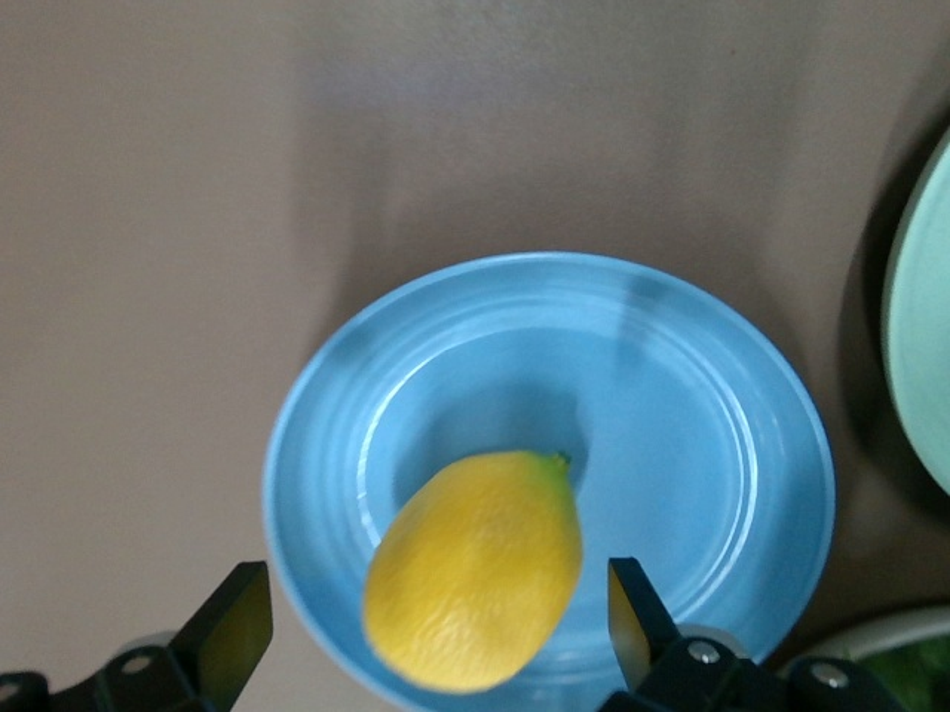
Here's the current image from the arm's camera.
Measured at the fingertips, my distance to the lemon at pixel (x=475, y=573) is 0.011 m.
